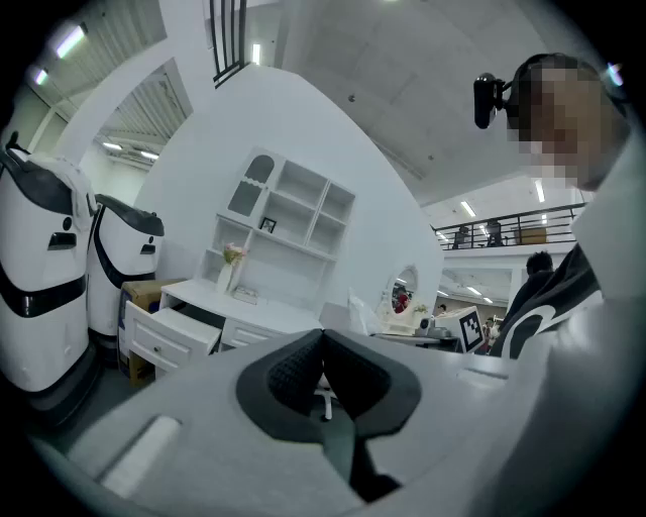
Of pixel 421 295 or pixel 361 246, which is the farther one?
pixel 421 295

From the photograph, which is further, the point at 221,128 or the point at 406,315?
the point at 406,315

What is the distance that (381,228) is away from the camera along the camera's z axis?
173.9 cm

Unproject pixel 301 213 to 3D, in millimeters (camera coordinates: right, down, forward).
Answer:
(-209, -404, 1402)

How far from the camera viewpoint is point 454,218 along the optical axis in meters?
4.733

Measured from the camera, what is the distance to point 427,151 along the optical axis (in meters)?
3.915

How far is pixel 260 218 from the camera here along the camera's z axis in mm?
1189

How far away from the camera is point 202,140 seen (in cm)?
116.3

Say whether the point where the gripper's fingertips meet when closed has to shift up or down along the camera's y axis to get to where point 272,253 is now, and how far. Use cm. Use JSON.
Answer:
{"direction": "up", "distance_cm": 7.4}

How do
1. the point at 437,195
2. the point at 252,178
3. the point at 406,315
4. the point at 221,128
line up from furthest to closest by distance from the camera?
the point at 437,195
the point at 406,315
the point at 221,128
the point at 252,178

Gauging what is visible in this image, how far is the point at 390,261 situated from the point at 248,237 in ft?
5.091

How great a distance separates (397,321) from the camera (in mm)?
1662

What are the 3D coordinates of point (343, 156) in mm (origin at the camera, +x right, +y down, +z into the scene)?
(245, -1207, 1630)

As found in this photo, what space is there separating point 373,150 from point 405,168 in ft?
13.397

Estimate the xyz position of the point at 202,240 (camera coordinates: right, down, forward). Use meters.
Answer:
(-1.103, -0.140, 1.172)

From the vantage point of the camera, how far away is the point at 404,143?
399.4cm

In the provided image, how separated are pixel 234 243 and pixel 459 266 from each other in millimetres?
5612

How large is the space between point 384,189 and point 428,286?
1557 mm

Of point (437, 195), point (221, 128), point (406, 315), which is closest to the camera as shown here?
point (221, 128)

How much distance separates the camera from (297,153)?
1455 mm

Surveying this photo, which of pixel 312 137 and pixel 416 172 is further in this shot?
pixel 416 172

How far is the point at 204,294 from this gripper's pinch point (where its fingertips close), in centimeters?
101.1

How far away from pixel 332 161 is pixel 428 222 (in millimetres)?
1733

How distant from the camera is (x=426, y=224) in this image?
207.5 centimetres

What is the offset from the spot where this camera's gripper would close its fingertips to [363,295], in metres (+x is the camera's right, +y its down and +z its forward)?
(0.442, 0.383, 1.519)

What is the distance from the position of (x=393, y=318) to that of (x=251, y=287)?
1.591 metres

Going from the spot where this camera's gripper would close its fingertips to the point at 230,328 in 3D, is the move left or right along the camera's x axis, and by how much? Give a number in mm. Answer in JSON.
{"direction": "left", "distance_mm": 490}
